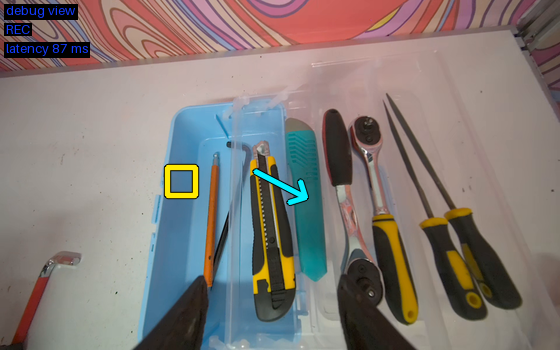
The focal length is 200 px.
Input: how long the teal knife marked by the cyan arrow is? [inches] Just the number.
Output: 6.1
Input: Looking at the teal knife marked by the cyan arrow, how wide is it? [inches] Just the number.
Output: 1.1
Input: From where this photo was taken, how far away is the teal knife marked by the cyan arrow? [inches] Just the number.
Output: 7.7
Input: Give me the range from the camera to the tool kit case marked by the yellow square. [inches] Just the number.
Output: 10.9
